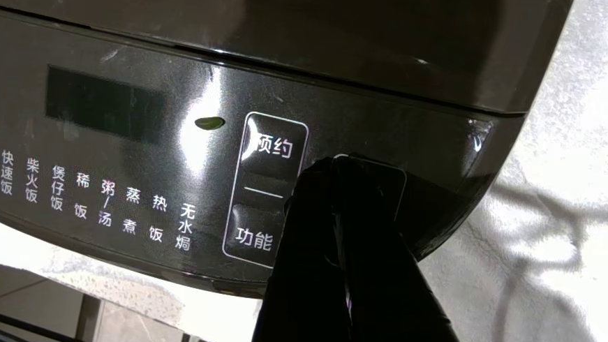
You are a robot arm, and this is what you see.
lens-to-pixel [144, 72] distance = 13.1 centimetres
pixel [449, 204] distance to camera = 12.5 centimetres
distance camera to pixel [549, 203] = 28.9 centimetres
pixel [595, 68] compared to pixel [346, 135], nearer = pixel [346, 135]
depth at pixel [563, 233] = 28.8 centimetres
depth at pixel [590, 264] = 28.7 centimetres
